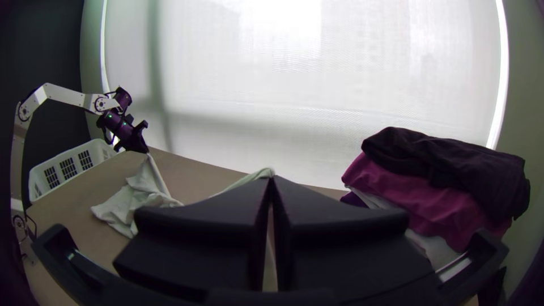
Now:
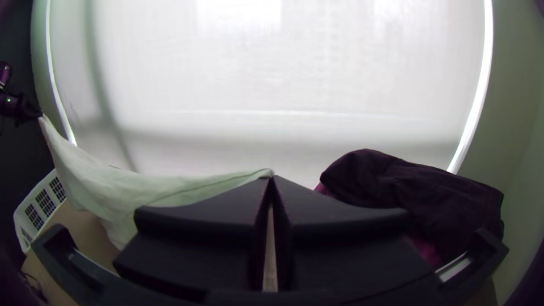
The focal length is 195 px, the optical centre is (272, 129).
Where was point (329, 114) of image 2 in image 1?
[368, 109]
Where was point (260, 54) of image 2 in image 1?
[312, 51]
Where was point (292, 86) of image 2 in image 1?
[337, 81]
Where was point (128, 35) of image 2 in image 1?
[193, 25]
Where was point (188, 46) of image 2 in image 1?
[250, 39]
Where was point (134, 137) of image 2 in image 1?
[178, 120]
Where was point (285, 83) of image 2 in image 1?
[331, 78]
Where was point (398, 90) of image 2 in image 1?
[427, 91]
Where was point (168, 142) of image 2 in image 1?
[214, 127]
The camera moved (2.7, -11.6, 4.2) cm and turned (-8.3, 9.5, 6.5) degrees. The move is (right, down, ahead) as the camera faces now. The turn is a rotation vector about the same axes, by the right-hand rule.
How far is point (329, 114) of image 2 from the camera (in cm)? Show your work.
In image 1: (368, 109)
Lens distortion: too large to triangulate
Estimated depth: about 47.2 cm
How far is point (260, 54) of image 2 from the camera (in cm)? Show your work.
In image 1: (312, 51)
Lens distortion: too large to triangulate
Estimated depth: about 42.0 cm
